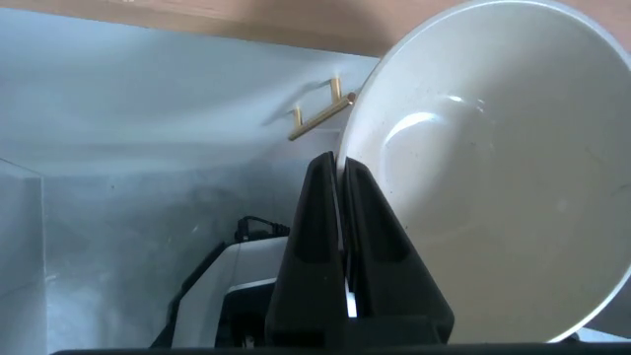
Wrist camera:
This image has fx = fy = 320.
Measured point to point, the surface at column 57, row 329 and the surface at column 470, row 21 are 96 centimetres apart.
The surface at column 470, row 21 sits 12 centimetres from the camera.
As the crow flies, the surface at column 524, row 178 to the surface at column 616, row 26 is 37 centimetres.
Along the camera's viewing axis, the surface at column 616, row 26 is 38 centimetres out.
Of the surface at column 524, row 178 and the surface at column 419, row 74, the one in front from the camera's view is the surface at column 419, row 74.
